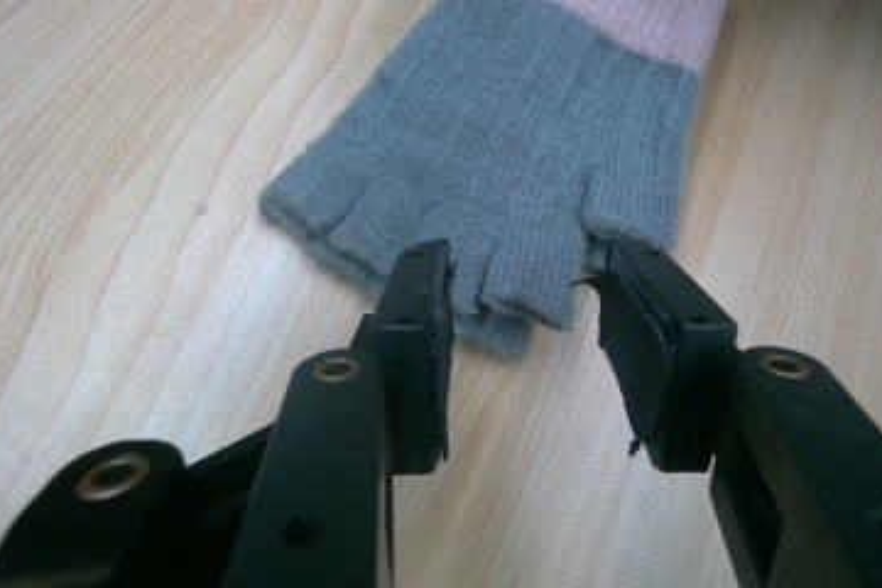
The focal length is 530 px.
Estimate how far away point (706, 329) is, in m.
0.08
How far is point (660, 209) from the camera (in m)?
0.16
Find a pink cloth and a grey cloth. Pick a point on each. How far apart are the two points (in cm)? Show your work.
Pink cloth: at (667, 30), depth ≈ 17.0 cm
Grey cloth: at (501, 148), depth ≈ 16.1 cm
Offset across the image ≈ 6.7 cm
Depth offset = 17.0 − 16.1 = 0.9 cm
Straight-line distance = √(offset across the image² + depth offset²) = √(6.7² + 0.9²) = 6.8 cm
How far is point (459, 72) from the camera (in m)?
0.17
